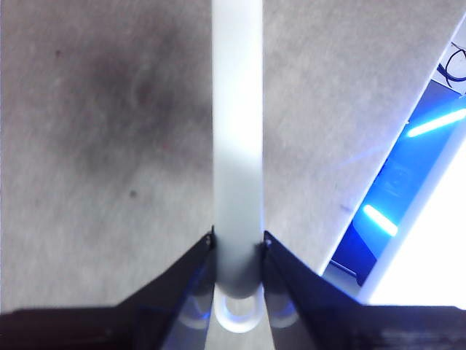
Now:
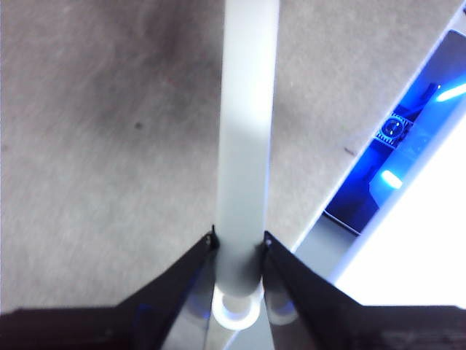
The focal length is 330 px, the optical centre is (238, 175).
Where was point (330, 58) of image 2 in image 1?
[320, 122]
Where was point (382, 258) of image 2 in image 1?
hidden
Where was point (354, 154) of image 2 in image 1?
[350, 211]
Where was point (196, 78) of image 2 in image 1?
[191, 144]
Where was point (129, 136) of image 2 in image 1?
[123, 204]
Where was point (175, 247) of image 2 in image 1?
hidden
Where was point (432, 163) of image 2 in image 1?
[424, 216]
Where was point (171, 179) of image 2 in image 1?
[168, 246]
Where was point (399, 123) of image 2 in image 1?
hidden
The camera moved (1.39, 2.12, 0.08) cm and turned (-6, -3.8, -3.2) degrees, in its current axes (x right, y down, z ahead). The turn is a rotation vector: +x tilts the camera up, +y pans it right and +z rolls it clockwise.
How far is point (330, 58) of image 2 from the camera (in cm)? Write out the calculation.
Match in image 1: (320, 122)
Lens distortion: small
With the camera's turn undone = (320, 122) rotated by (6, 3.8, 3.2) degrees = (350, 90)
Shift in y = 90 - 58 = 32 px
Pixels from centre = 90 - 175 = -85 px
Depth = (focal length × move down - pixels from centre × move ahead) / shift = (330 × 2.12 - (-85) × 0.08) / 32 = (699.6 - (-6.8)) / 32 = 706.4 / 32 = 22.1 cm
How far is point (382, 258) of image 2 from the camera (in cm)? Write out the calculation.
Match in image 1: hidden, so can't triangulate
Depth by eye ≈ 25.1 cm
